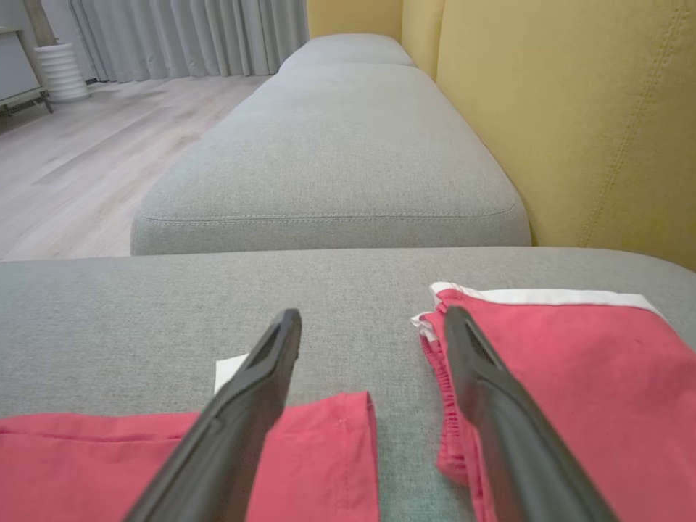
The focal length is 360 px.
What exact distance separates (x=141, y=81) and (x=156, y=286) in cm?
386.2

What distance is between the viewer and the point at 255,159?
548mm

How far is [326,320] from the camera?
0.785ft

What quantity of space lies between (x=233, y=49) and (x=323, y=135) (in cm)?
321.9

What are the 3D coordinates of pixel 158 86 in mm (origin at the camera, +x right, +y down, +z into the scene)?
(-1544, -1421, 3075)

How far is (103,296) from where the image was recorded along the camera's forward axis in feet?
0.91

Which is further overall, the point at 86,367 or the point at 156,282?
the point at 156,282

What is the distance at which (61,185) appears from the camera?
1459 millimetres

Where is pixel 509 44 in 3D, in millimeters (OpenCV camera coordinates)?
(284, -381, 634)

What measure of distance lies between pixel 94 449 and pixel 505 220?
467mm

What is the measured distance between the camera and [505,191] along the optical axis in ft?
1.62

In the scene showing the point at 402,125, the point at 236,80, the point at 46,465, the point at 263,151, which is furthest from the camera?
the point at 236,80

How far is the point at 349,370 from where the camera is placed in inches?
7.97

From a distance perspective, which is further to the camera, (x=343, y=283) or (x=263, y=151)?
(x=263, y=151)

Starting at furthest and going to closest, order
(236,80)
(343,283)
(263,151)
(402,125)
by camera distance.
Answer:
(236,80)
(402,125)
(263,151)
(343,283)

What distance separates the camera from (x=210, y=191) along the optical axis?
19.47 inches

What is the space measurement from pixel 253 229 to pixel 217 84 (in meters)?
3.04

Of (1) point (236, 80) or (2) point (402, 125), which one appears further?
(1) point (236, 80)

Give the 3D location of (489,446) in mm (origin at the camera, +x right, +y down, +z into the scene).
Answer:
(30, 39, 71)

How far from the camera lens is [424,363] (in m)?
0.20

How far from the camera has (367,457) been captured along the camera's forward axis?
0.482 ft

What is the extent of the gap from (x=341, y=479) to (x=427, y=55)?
1555 millimetres

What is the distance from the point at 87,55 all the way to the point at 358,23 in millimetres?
2516
